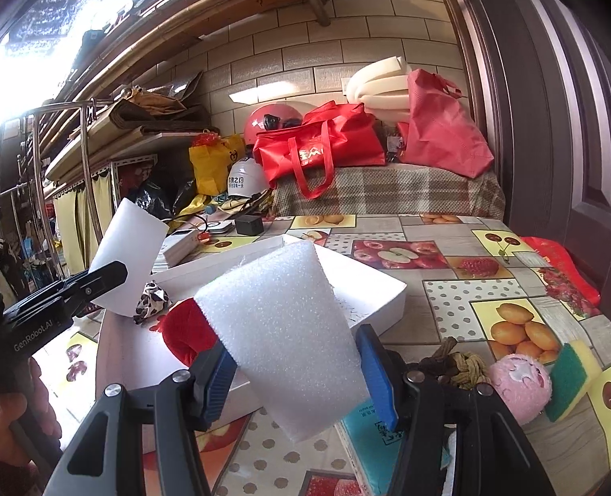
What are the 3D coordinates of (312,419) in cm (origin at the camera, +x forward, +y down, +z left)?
(9.1, 7.6, -0.4)

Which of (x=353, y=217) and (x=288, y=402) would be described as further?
(x=353, y=217)

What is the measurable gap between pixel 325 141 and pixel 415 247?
407 millimetres

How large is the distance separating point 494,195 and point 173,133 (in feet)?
3.600

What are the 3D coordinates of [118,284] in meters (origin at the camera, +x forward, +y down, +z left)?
(0.147, 0.025, 0.141)

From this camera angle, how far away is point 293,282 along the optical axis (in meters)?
0.091

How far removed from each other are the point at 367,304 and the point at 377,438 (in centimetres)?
17.6

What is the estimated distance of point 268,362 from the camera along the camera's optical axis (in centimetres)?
8.8

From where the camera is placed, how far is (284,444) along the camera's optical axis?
5.13 inches

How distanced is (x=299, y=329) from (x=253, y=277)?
0.027 m

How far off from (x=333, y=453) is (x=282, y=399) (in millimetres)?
83

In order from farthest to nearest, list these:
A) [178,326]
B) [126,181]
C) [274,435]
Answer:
[126,181]
[178,326]
[274,435]

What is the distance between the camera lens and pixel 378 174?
68.0cm

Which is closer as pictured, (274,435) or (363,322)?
(274,435)

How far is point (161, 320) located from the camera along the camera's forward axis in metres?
0.268

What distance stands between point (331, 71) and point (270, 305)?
1125 mm

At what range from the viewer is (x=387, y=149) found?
80.7 centimetres

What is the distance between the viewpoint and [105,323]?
0.205 meters

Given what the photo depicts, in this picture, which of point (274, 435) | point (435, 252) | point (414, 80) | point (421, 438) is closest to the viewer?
point (421, 438)

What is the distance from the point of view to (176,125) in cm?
83.4

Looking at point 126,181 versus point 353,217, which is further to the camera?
point 126,181

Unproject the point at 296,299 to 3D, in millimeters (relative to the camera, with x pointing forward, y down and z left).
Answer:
(91, 19, 3)

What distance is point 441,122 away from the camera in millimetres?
566
